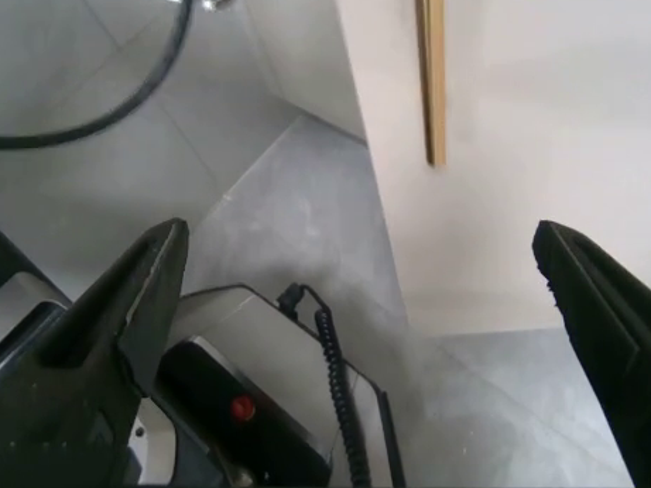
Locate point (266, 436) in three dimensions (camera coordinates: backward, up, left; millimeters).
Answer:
(-587, -246, 76)

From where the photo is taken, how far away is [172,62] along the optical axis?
0.80m

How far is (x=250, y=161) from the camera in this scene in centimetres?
107.1

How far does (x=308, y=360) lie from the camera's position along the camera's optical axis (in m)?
0.62

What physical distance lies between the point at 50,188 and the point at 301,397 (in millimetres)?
545

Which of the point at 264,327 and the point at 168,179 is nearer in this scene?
the point at 264,327

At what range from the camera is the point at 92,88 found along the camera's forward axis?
0.72 meters

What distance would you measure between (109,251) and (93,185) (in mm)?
162

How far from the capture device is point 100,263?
3.039 ft

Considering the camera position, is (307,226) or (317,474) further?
(307,226)

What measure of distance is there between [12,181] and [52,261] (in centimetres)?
18.7

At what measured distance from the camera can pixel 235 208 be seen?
1.04 meters

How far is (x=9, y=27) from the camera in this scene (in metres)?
0.60

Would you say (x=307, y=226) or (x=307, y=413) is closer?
(x=307, y=413)

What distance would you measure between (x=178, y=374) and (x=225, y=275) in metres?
0.37

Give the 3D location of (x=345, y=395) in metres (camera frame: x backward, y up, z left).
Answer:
(-0.588, -0.194, -0.025)

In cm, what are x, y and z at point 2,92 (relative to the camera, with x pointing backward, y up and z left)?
(-64.0, 21.2, 45.1)

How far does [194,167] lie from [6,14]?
1.371 feet

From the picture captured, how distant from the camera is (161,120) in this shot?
845 mm

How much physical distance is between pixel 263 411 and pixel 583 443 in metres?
0.47

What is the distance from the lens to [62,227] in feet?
2.71
